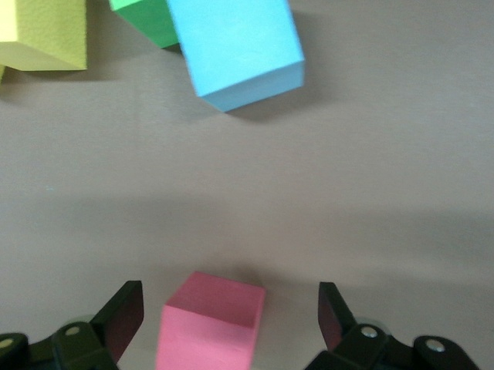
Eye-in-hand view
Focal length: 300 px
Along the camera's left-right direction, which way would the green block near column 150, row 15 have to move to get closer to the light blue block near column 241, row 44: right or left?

right

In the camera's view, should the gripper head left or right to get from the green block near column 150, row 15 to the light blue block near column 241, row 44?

right

